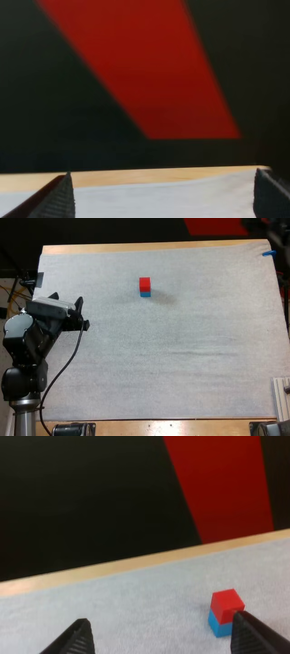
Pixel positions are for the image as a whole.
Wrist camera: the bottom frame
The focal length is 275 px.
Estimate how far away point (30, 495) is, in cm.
84.3
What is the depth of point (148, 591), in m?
0.592
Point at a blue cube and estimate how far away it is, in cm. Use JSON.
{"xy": [219, 627], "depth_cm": 47.9}
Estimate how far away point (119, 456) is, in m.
0.827
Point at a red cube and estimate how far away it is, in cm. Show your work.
Pixel: (227, 603)
Edges: (213, 612), (240, 597)
Apparent size = sqrt((240 - 213)**2 + (612 - 597)**2) = 31 px
Real size ~ 5.3 cm
Distance = focal length * real size / apparent size = 275 * 5.3 / 31 = 47.0 cm
